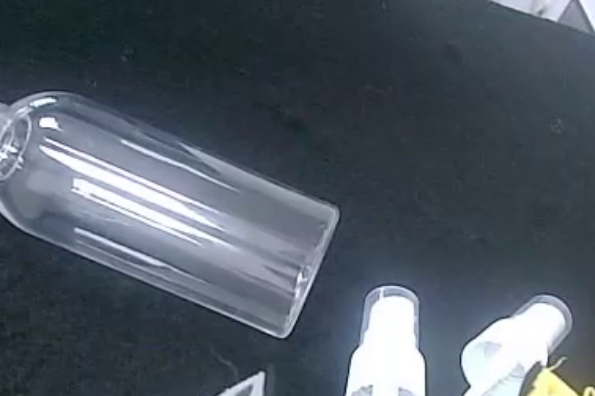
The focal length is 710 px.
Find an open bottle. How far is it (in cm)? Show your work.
Position in the image: (153, 211)
Endpoints: (95, 261), (152, 129)
Size in the image = sqrt((152 - 95)**2 + (261 - 129)**2) = 144 px
Actual size ~ 4.4 cm
Distance = focal length * actual size / size in the image = 710 * 4.4 / 144 = 21.7 cm
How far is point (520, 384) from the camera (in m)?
0.239
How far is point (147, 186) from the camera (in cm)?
20.8
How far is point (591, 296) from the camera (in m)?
0.290
